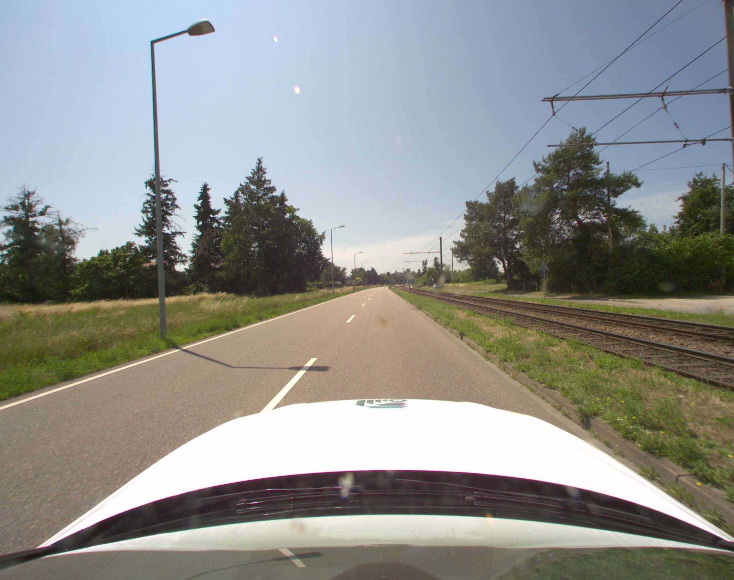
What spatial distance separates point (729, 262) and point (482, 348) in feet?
101

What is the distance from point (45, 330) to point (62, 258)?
59649mm

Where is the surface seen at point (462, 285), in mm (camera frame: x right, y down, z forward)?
(22579, -909, 72447)

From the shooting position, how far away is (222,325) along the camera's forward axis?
36.6 feet

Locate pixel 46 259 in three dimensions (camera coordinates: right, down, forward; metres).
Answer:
(-49.06, -4.72, 49.32)

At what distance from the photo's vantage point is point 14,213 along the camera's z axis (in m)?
50.2

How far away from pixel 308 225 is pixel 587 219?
165 ft

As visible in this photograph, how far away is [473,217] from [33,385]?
4931 centimetres

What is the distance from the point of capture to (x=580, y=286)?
30.2 m

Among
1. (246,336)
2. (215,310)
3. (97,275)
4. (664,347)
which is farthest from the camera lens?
(97,275)

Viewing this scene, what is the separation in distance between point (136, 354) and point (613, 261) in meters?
32.0

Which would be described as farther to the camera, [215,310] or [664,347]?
[215,310]

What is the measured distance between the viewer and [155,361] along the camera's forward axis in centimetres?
639

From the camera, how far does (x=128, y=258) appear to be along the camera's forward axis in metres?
49.6

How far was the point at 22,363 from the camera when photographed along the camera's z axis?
240 inches

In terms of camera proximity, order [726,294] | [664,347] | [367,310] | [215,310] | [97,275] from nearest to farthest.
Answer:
[664,347] < [215,310] < [367,310] < [726,294] < [97,275]

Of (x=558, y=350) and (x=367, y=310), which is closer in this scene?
(x=558, y=350)

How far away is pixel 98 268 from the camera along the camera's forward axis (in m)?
46.9

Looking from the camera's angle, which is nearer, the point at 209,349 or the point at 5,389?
the point at 5,389

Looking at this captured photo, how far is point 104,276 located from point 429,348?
5592 centimetres

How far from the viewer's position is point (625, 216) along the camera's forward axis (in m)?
24.6

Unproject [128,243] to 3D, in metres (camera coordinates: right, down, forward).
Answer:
(-37.78, -7.38, 50.59)

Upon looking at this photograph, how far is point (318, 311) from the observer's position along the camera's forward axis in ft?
56.3
